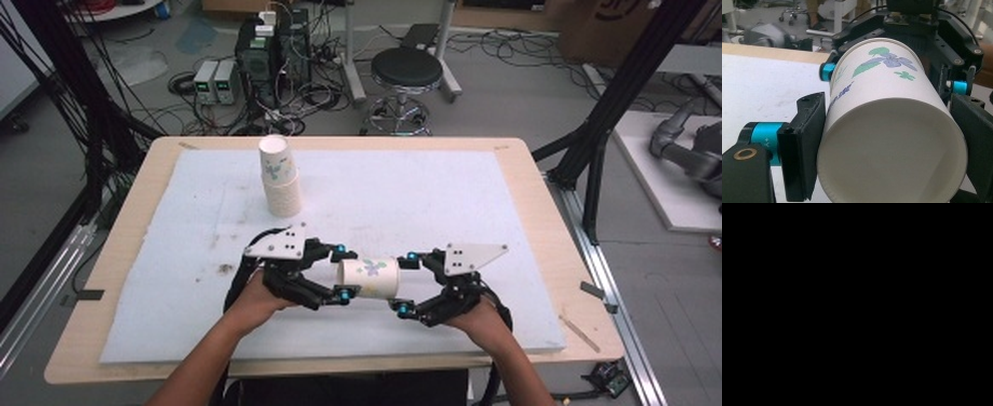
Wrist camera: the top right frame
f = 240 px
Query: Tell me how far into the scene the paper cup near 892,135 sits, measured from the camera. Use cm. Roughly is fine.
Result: I'd estimate 8 cm.
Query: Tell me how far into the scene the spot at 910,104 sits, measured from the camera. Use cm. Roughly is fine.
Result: I'd estimate 8 cm.
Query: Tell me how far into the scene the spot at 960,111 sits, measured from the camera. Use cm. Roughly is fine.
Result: I'd estimate 9 cm.
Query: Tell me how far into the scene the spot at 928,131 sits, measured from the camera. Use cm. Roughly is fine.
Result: I'd estimate 8 cm.
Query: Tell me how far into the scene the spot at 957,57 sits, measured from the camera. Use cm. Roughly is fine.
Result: I'd estimate 18 cm.
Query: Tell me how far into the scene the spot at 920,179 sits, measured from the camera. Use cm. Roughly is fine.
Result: I'd estimate 8 cm.
